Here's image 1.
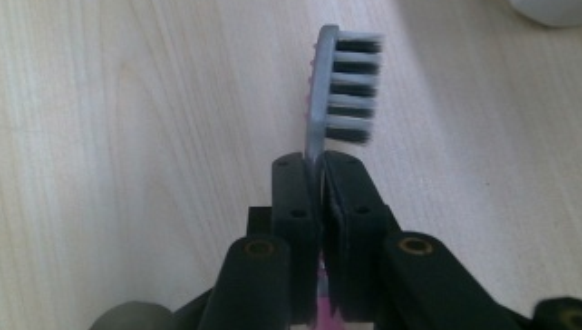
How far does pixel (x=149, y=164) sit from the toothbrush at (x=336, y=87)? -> about 7.4 centimeters
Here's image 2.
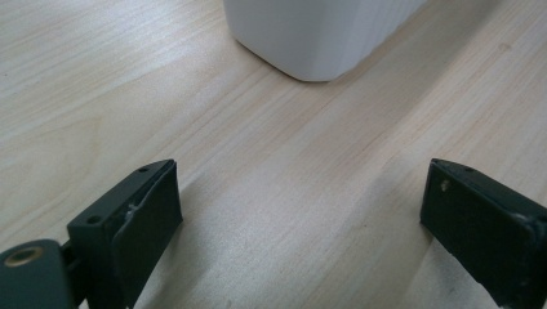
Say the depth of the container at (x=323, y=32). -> about 13.3 centimeters
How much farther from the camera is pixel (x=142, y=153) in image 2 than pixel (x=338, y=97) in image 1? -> 5.0 centimeters
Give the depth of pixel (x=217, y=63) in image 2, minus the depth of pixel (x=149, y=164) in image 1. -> 4.1 centimeters
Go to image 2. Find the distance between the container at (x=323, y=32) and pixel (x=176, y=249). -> about 11.9 centimeters
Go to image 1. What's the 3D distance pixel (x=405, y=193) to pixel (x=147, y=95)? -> about 9.5 centimeters
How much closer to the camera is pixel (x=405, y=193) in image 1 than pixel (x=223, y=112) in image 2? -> 2.8 centimeters
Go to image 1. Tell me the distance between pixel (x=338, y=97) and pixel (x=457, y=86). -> about 5.7 centimeters
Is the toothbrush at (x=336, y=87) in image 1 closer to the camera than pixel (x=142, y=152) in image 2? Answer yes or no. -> yes
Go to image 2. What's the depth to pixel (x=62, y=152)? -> about 14.7 centimeters
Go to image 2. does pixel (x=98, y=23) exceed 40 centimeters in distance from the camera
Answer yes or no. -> no
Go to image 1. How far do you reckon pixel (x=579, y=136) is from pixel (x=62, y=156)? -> about 17.4 centimeters
